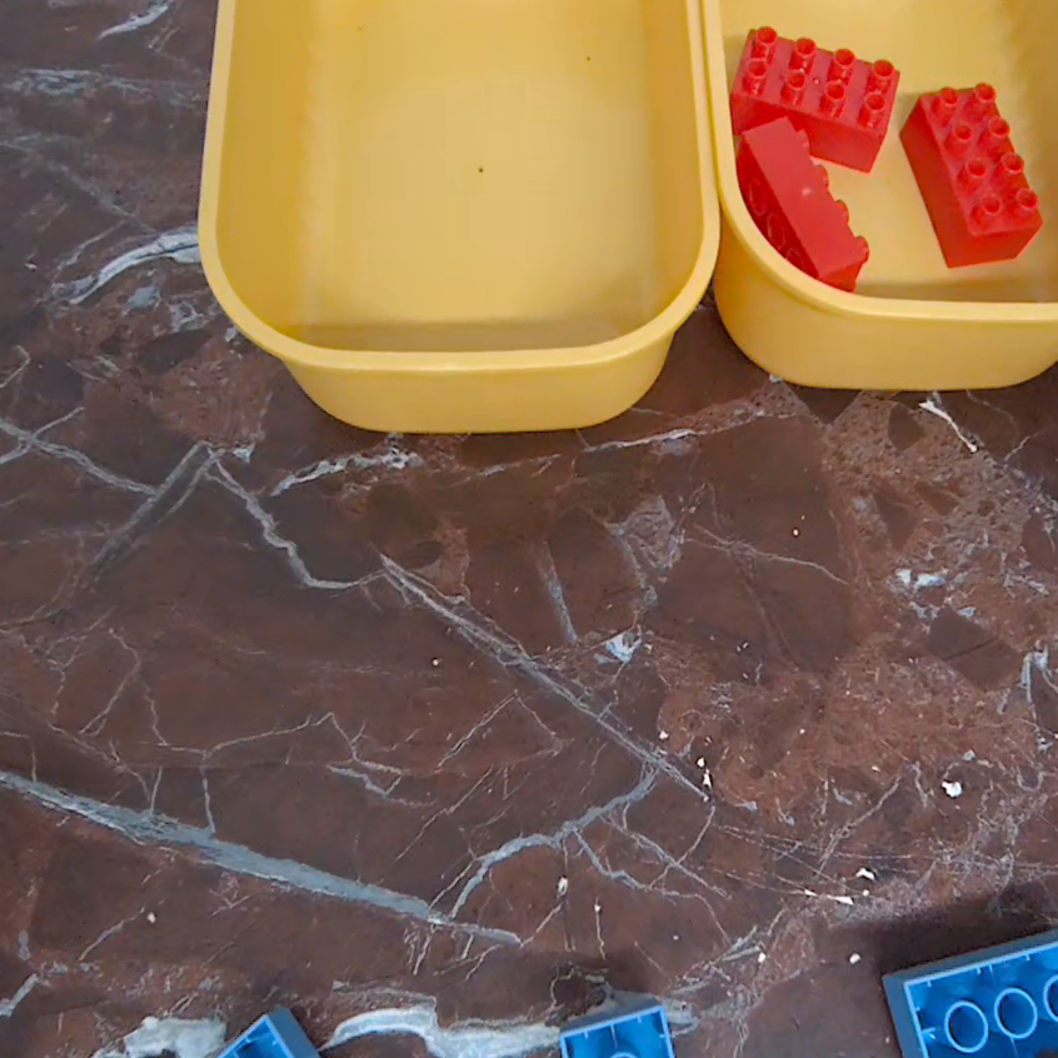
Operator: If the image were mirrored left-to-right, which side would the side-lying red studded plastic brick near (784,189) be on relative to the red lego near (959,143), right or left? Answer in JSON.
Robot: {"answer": "right"}
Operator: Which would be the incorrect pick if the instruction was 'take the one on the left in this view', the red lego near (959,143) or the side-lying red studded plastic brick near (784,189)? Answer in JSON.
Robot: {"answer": "the red lego"}
